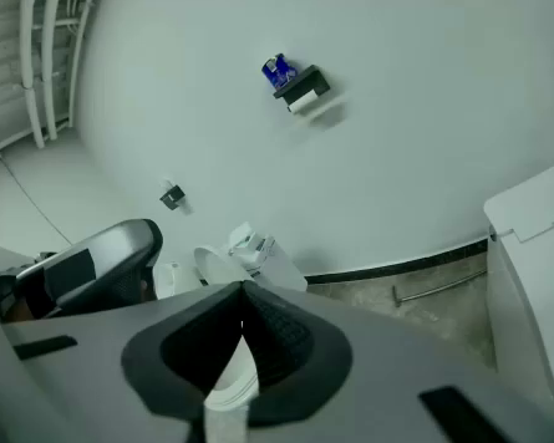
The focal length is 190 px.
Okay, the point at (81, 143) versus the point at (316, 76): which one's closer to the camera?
point at (316, 76)

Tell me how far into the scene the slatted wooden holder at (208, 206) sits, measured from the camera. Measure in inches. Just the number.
Slatted wooden holder not found

